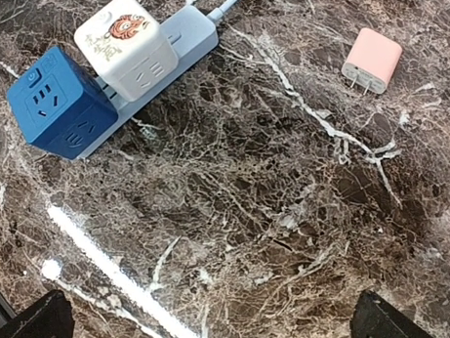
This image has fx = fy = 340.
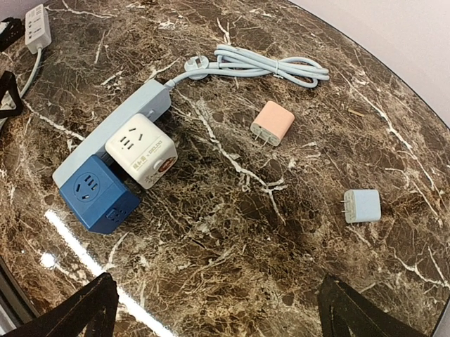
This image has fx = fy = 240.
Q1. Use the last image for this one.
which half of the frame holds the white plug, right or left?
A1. Left.

